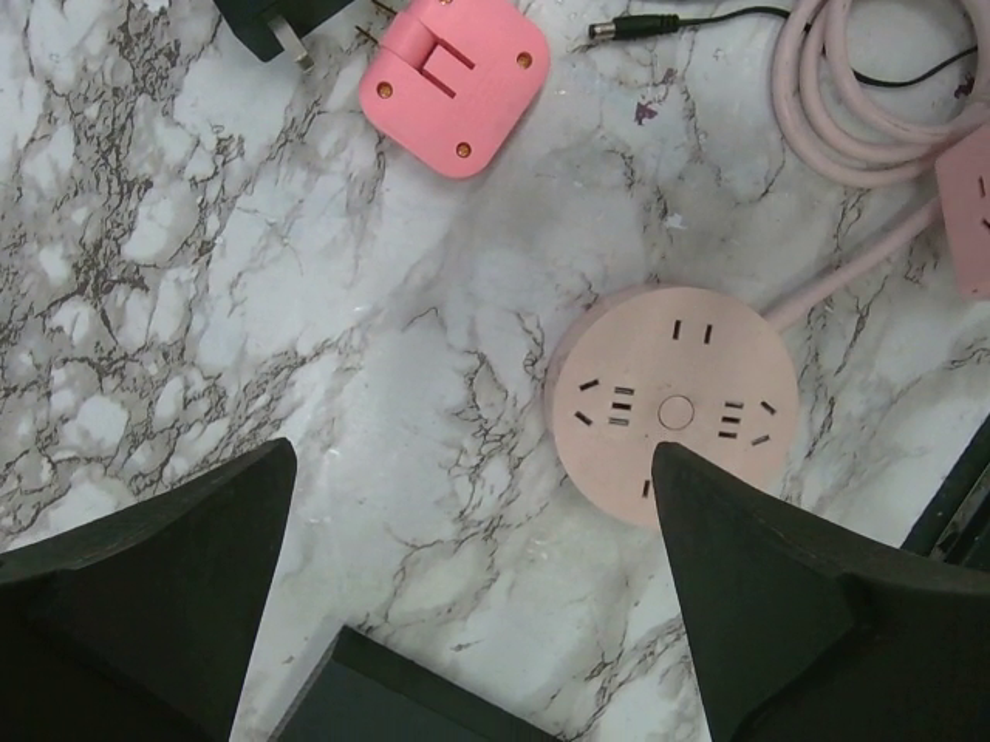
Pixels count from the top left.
Question: If a spotlight sweeping sideways lit the barrel connector at <634, 25> first and then the pink square adapter at <452, 79>, which way was it moving, left or right? Return JSON.
Answer: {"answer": "left"}

Question: If this image were projected onto a see-through screen, is the round pink socket at <675, 405> on the left or right for viewers behind the screen? Return JSON.
Answer: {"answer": "left"}

Question: Which side of the pink square adapter at <452, 79> needs a block so the round pink socket at <675, 405> can't slide sideways into it, left or right, from the camera's view? Return JSON.
Answer: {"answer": "right"}

Question: If the gripper and the barrel connector at <634, 25> were listed in the camera's left-to-right order, would the barrel connector at <634, 25> come first? Return JSON.
Answer: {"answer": "no"}

Question: Trimming the image from the top edge downward, which of the barrel connector at <634, 25> or the round pink socket at <675, 405> stays visible longer? Return JSON.
Answer: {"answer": "the round pink socket"}

